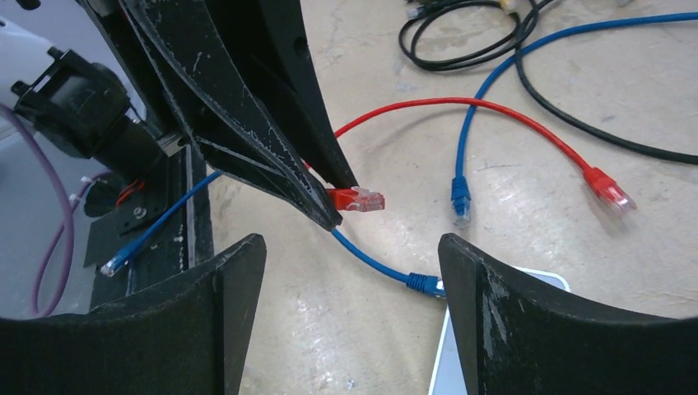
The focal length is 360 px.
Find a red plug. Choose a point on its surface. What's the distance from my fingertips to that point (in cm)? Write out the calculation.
Where the fingertips would meet: at (351, 265), depth: about 14.8 cm
Red plug: at (609, 193), depth: about 25.2 cm
Ahead = object depth - fingertip depth = 25.2 - 14.8 = 10.4 cm
Right of the fingertips: about 18.2 cm
Down from the fingertips: about -3.2 cm
Straight-line distance = sqrt(ahead^2 + right^2 + down^2) = sqrt(10.4^2 + 18.2^2 + (-3.2)^2) = 21.2 cm
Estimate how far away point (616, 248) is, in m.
0.239
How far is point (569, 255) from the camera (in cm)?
24.7
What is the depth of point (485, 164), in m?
0.306
